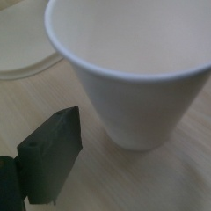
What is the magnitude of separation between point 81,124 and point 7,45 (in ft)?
0.38

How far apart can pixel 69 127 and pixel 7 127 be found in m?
0.10

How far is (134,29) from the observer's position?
0.11 meters

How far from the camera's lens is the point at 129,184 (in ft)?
0.41

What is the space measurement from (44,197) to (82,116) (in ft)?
0.30

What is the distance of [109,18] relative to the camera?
107 mm

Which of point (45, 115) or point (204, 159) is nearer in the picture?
point (204, 159)

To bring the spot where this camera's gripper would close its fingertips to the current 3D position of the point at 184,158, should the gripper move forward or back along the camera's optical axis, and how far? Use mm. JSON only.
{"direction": "forward", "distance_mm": 20}

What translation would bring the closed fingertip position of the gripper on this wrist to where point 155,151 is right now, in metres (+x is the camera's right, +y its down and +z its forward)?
(0.009, 0.027, 0.026)

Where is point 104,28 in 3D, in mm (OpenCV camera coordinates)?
(0, -43, 108)

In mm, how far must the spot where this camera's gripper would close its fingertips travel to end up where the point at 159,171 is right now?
44

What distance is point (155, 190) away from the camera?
121mm

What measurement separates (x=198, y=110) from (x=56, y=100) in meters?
0.12

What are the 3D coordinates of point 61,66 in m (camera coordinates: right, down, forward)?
(-0.040, -0.037, 0.192)

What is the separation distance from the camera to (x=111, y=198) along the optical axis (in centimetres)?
12.3

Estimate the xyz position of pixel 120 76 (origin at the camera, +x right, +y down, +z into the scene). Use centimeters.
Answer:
(0.5, -0.9, 6.1)

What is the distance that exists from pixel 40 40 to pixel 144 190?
17.1 centimetres

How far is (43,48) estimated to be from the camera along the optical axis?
0.20m

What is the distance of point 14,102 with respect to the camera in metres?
0.18

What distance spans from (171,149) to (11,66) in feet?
0.52

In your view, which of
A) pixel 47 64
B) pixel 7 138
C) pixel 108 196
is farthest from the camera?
pixel 47 64

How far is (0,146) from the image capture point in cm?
15.5

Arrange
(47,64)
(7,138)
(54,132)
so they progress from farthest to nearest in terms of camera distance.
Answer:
(47,64)
(7,138)
(54,132)

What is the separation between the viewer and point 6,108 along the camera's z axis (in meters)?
0.17

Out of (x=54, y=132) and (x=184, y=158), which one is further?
(x=184, y=158)

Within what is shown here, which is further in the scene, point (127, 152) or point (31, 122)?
point (31, 122)

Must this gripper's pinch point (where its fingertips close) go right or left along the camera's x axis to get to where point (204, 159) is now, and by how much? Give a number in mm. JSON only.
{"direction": "right", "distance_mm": 43}
